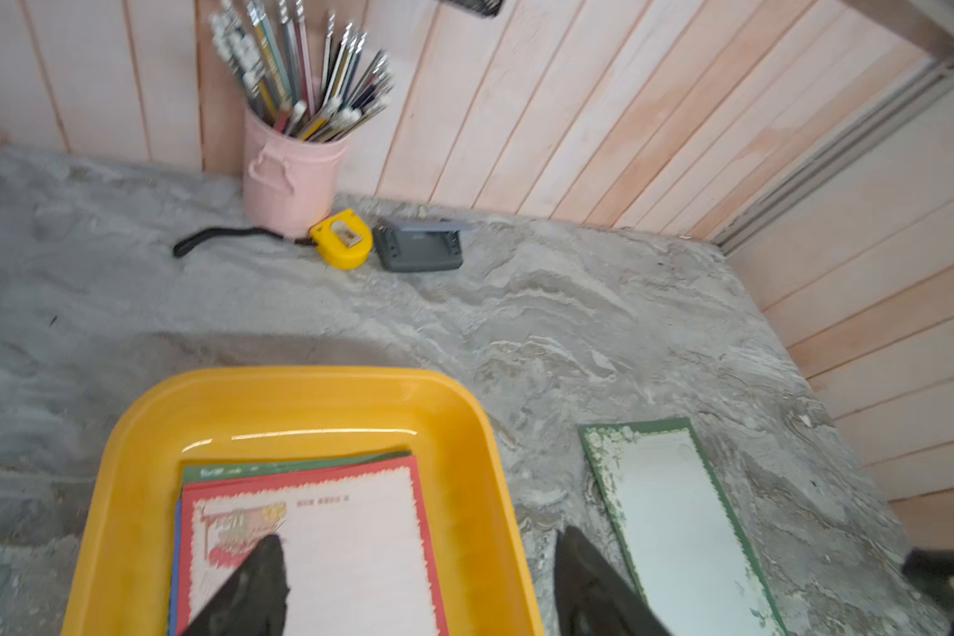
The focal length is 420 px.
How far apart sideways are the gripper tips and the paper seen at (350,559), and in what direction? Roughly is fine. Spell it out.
Left by fifty millimetres

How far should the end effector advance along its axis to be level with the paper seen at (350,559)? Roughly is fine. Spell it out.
One hundred twenty-eight millimetres

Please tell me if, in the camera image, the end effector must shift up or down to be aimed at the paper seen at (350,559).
Down

